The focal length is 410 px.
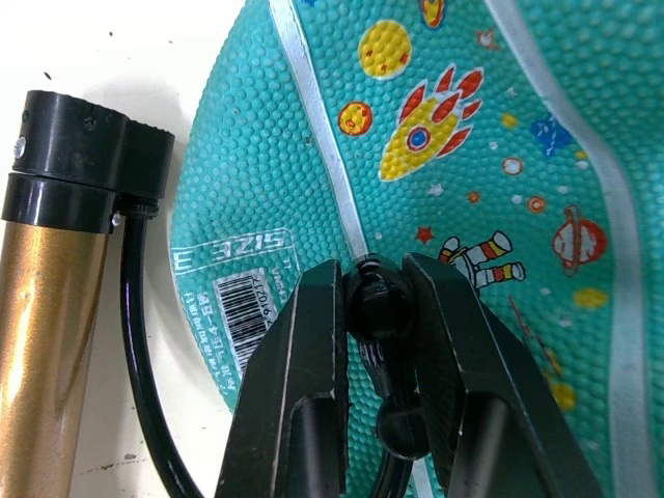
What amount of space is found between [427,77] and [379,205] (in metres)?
0.033

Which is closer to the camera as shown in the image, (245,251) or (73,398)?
(245,251)

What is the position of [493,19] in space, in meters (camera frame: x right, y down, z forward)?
(0.032, -0.045, 0.080)

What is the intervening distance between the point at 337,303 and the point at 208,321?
0.121 ft

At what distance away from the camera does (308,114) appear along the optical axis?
95mm

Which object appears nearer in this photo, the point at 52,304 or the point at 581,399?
the point at 581,399

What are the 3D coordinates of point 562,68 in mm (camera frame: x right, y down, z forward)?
(45, -34, 77)

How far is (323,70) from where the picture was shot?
0.299 feet

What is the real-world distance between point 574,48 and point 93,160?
0.120m

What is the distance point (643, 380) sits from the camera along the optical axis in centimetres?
7.9

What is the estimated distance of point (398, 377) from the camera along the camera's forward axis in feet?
0.294

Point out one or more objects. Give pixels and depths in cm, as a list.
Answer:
- ball (497, 134): 9.3 cm

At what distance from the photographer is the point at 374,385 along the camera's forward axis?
0.316ft

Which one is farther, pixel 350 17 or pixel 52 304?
pixel 52 304

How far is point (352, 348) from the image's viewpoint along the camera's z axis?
10.8 centimetres

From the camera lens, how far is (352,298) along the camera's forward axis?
9.0 cm

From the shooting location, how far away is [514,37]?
3.13 inches

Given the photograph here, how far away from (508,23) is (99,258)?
124 millimetres
